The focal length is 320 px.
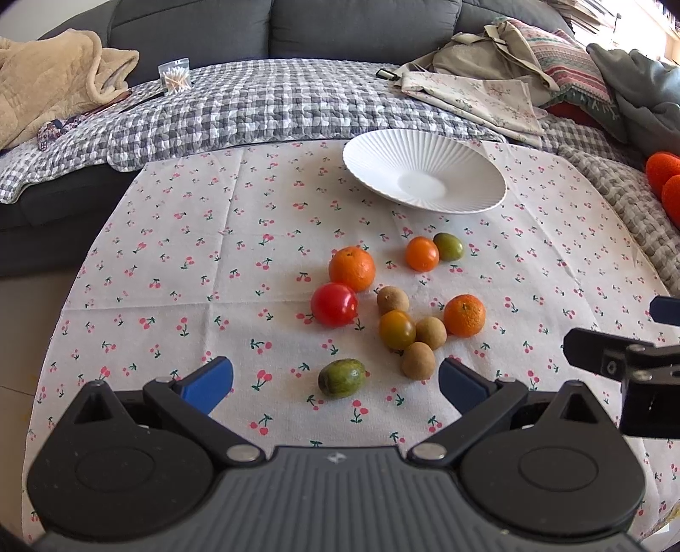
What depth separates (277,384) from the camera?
230 mm

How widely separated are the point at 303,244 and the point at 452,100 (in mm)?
427

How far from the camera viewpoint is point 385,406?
0.22 m

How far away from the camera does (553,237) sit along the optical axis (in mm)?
351

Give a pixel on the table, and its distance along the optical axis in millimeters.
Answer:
(170,263), 304 millimeters

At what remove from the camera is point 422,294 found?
0.28m

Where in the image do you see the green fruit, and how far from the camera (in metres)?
(342, 377), 0.216 metres

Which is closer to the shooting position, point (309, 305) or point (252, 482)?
point (252, 482)

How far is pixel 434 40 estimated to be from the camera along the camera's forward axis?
2.329ft

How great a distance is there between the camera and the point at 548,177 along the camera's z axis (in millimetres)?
441

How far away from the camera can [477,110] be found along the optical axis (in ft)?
1.62

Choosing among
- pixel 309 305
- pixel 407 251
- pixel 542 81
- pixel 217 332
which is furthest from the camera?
pixel 542 81

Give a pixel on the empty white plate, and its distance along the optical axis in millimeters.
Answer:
(467, 157), 407 millimeters

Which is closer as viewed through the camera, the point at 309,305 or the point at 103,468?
the point at 103,468

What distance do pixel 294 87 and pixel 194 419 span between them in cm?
58.4

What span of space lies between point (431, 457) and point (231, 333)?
0.742ft

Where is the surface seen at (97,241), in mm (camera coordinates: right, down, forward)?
(-311, -58, 325)

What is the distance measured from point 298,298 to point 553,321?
256 millimetres

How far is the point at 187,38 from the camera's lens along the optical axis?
67.4cm

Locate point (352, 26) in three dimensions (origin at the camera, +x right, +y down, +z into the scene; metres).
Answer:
(0.050, -0.761, 0.697)
